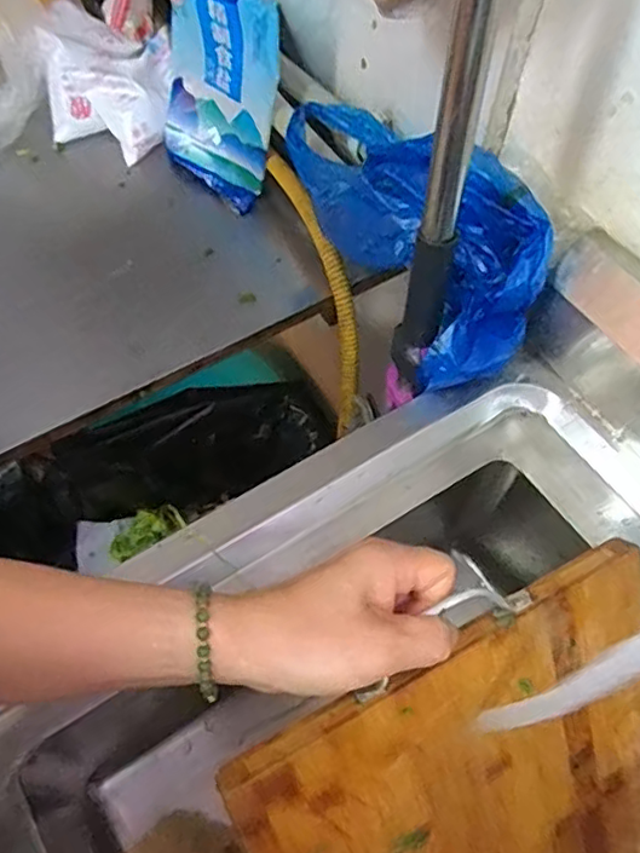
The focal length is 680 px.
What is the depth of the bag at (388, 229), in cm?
54.6
